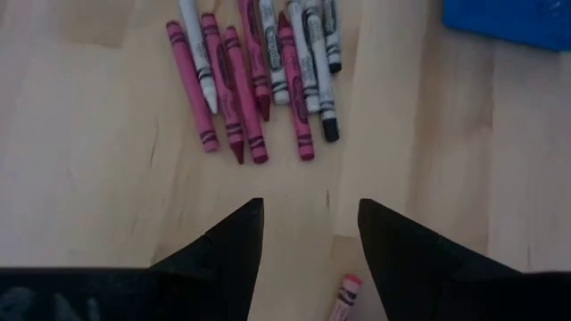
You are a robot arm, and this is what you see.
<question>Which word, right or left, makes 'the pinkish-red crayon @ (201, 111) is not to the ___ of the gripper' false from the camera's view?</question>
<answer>left</answer>
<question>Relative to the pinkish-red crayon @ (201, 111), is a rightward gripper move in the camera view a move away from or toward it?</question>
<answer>away from</answer>
